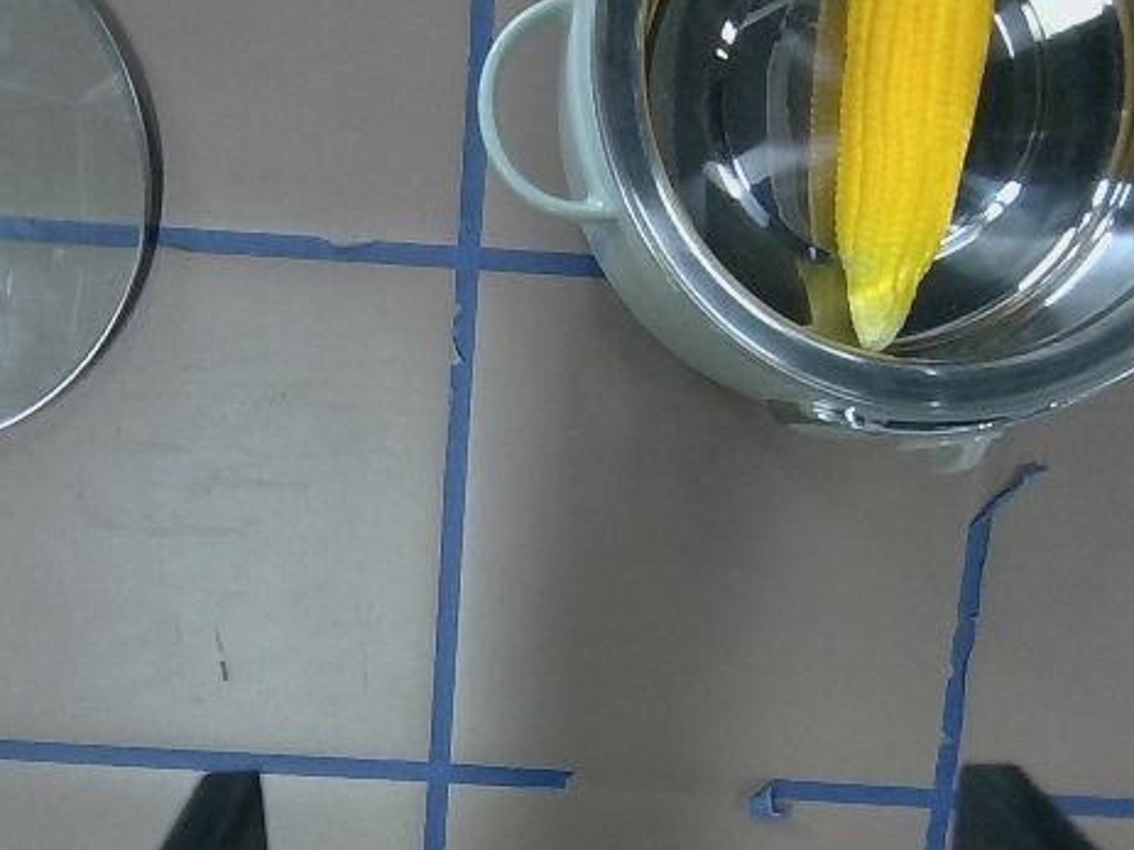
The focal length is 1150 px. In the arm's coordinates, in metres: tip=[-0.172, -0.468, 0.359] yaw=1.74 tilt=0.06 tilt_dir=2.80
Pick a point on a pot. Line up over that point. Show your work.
Pot: pixel (1122, 199)
Going straight down, the gripper lands at: (543, 486)
Gap right in the picture ~ 0.219 m
Gap up in the picture ~ 0.114 m
Picture right, in the arm's axes = (cos(yaw), sin(yaw)) = (cos(1.74), sin(1.74)) = (-0.168, 0.986)
Picture up, in the arm's axes = (-sin(yaw), cos(yaw)) = (-0.986, -0.168)
Move = gap right * picture right + gap up * picture up = 0.219 * (-0.168, 0.986) + 0.114 * (-0.986, -0.168) = (-0.149, 0.197) m
Target = tip + move = (-0.172, -0.468) + (-0.149, 0.197) = (-0.321, -0.271) m
Length of the move = sqrt((-0.149)**2 + 0.197**2) = 0.247 m
Lined up already (within 0.02 m)? 0.247 >= 0.02, so no
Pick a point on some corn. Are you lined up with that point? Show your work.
Corn: pixel (922, 3)
Going straight down, the gripper lands at: (543, 486)
Gap right in the picture ~ 0.135 m
Gap up in the picture ~ 0.181 m
Picture right, in the arm's axes = (cos(yaw), sin(yaw)) = (cos(1.74), sin(1.74)) = (-0.168, 0.986)
Picture up, in the arm's axes = (-sin(yaw), cos(yaw)) = (-0.986, -0.168)
Move = gap right * picture right + gap up * picture up = 0.135 * (-0.168, 0.986) + 0.181 * (-0.986, -0.168) = (-0.201, 0.103) m
Target = tip + move = (-0.172, -0.468) + (-0.201, 0.103) = (-0.373, -0.365) m
Length of the move = sqrt((-0.201)**2 + 0.103**2) = 0.226 m
Lined up (within 0.02 m)? 0.226 >= 0.02, so no
